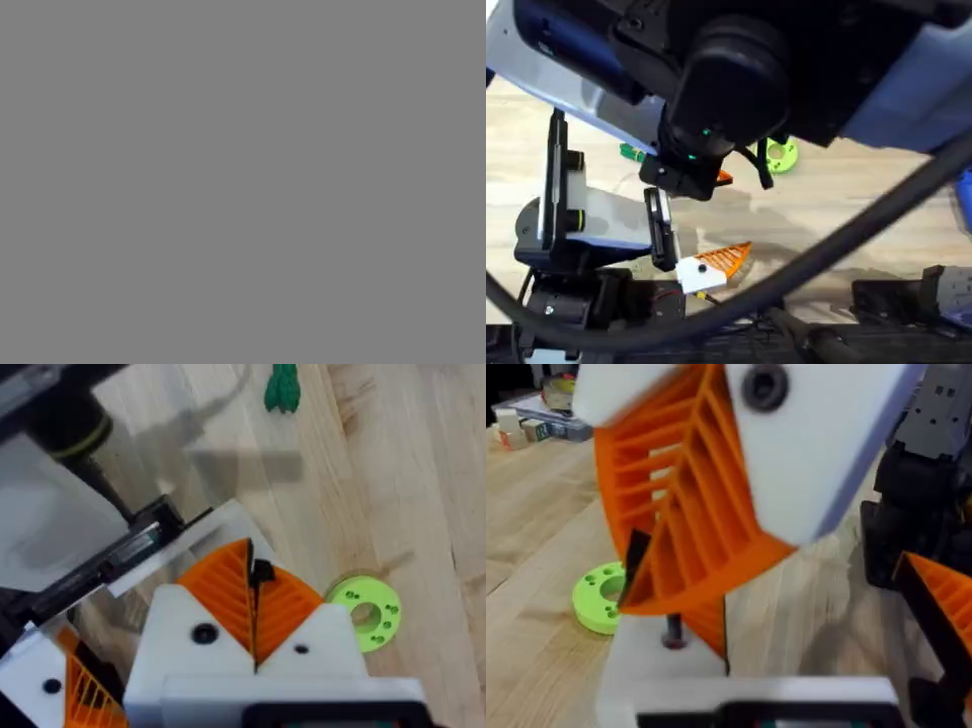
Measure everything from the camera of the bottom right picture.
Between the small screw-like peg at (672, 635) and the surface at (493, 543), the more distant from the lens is the surface at (493, 543).
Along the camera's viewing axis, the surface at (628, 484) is 14 centimetres out.
